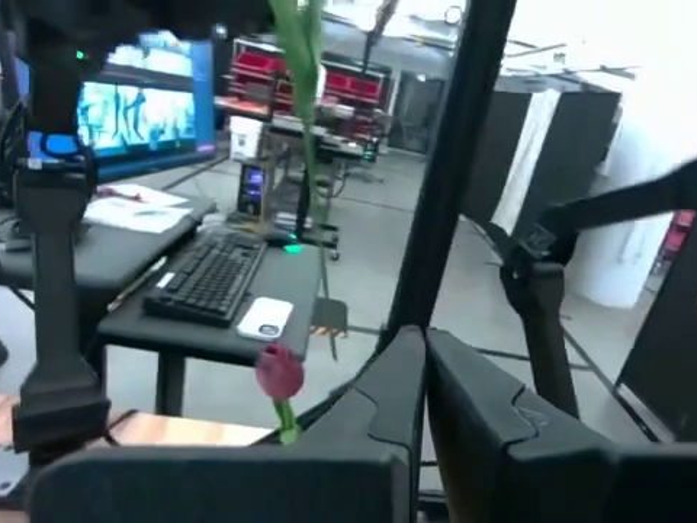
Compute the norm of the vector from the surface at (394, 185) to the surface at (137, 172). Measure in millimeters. 4855
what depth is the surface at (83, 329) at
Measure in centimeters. 83.6
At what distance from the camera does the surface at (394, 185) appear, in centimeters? 575.5
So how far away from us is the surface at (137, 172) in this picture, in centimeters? 106.7
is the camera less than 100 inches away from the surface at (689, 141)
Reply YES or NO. NO.
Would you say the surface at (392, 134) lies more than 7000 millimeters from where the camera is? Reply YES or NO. NO.
